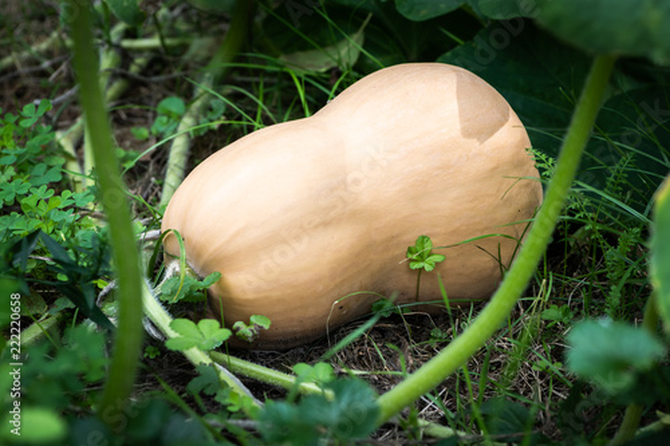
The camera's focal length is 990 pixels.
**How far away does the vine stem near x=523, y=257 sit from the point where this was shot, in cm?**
About 57.1cm from the camera.

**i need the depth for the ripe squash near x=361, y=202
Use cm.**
68.3cm from the camera.

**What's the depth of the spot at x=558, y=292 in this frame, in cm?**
The depth is 72.4cm.

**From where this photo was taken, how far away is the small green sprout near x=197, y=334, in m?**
Roughly 0.608m from the viewpoint.

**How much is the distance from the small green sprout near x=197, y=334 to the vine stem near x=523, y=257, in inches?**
I get 8.0in.

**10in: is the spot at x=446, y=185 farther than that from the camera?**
Yep

